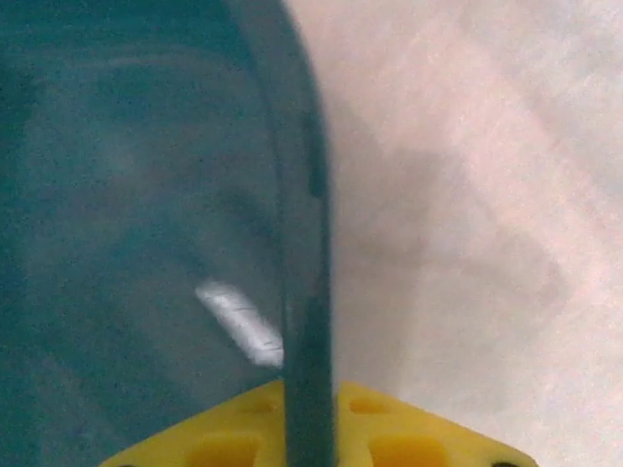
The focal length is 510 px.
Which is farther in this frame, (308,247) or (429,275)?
(429,275)

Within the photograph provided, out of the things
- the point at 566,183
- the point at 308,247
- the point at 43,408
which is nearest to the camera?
the point at 308,247

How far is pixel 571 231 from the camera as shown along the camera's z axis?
0.425 feet

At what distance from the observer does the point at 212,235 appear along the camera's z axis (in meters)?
0.139

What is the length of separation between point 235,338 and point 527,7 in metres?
0.115

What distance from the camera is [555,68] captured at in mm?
127

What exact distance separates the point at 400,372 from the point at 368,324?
15 millimetres

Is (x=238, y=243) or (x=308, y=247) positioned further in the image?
(x=238, y=243)

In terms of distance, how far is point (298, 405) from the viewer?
0.209 ft

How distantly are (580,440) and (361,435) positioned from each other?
92 millimetres

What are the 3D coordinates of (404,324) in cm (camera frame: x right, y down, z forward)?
(2.5, 2.4, 13.9)

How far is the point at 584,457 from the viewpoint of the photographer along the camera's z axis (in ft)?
0.438

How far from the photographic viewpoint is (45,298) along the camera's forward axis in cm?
15.0

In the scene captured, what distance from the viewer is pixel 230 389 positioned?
14.2 centimetres

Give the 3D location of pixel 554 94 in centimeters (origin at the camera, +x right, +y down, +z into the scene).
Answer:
(6.1, -3.5, 12.8)

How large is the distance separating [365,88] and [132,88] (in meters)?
0.063

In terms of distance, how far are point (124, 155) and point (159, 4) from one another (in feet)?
0.135

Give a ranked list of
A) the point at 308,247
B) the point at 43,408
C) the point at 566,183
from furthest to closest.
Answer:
the point at 43,408 → the point at 566,183 → the point at 308,247

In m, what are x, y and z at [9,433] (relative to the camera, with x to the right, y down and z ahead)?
(-0.092, 0.061, 0.156)

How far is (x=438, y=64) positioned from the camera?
13.2cm

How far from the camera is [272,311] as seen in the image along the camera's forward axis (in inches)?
5.40

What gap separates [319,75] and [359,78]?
0.011 m

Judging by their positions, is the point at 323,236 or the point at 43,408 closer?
the point at 323,236
